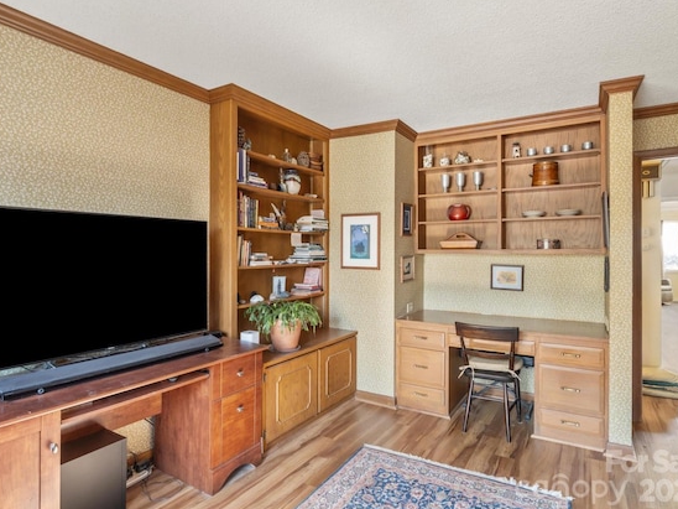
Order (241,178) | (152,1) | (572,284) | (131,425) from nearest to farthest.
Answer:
(152,1) < (131,425) < (241,178) < (572,284)

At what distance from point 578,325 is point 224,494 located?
3.01 metres

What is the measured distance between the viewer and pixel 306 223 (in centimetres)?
383

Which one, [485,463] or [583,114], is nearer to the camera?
[485,463]

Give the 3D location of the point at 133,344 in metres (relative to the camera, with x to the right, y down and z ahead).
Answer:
(-1.15, 0.51, 2.30)

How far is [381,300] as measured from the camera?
3818mm

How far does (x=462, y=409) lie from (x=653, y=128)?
9.35 feet

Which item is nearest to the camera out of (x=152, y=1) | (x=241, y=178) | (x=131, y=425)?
(x=152, y=1)

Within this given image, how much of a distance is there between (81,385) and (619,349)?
128 inches

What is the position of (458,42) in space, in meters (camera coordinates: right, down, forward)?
(0.66, -1.17, 2.30)

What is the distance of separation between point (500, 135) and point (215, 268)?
2.73m

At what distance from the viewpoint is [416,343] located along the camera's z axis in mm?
3657

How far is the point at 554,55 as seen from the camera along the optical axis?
2452 mm

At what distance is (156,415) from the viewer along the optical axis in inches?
104

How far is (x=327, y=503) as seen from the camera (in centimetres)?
229

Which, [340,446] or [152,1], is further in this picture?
[340,446]

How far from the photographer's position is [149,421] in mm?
2674

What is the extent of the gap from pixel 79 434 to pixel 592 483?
299cm

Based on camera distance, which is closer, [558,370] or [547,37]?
[547,37]

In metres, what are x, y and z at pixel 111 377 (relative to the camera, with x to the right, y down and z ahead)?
(-1.11, 0.60, 2.01)

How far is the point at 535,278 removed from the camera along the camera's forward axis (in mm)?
3863

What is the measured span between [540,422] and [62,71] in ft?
12.7

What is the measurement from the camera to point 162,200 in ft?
9.00
